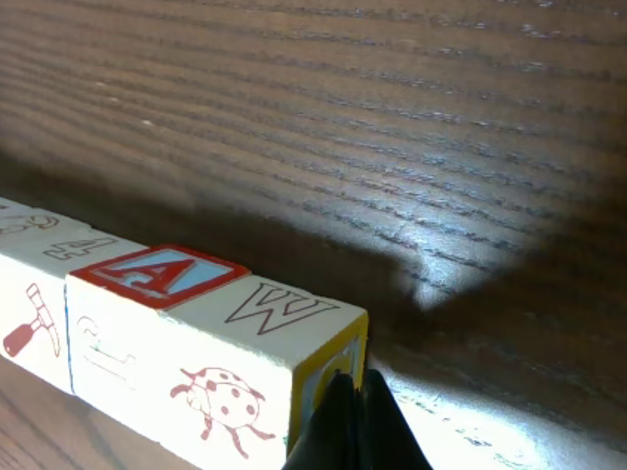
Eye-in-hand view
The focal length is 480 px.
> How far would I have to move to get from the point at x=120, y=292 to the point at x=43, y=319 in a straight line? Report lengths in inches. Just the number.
1
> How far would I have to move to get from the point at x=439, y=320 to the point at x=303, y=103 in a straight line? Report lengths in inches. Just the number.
2
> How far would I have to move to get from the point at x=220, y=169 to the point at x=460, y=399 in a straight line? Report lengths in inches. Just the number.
3
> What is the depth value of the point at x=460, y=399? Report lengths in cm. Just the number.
10
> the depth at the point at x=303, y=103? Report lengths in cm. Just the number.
10
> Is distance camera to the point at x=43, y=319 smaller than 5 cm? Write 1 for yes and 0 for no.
0
